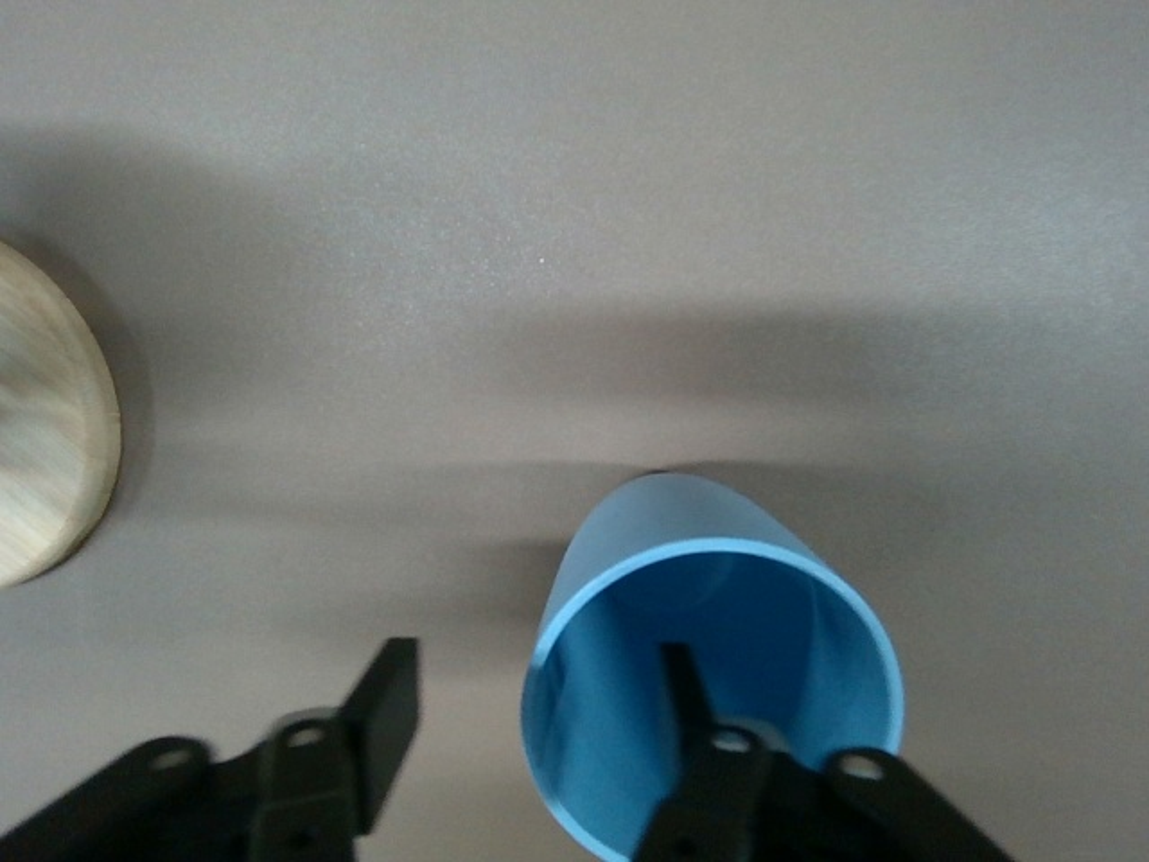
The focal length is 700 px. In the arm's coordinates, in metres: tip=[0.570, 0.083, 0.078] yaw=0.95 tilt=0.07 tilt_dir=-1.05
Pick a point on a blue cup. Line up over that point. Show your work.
Blue cup: pixel (823, 683)
Spot straight below the gripper: (536, 701)
Offset right in the image ≈ 0.071 m
Offset up in the image ≈ -0.003 m
Image right, in the arm's axes = (cos(yaw), sin(yaw)) = (cos(0.95), sin(0.95)) = (0.582, 0.813)
Image up, in the arm's axes = (-sin(yaw), cos(yaw)) = (-0.813, 0.582)
Move = offset right · image right + offset up · image up = 0.071 · (0.582, 0.813) + (-0.003) · (-0.813, 0.582) = (0.044, 0.056) m
Target = tip + move = (0.570, 0.083) + (0.044, 0.056) = (0.614, 0.139) m
Length of the move = √(0.044² + 0.056²) = 0.071 m
Lined up to begin with (within 0.02 m)? 0.071 ≥ 0.02, so no
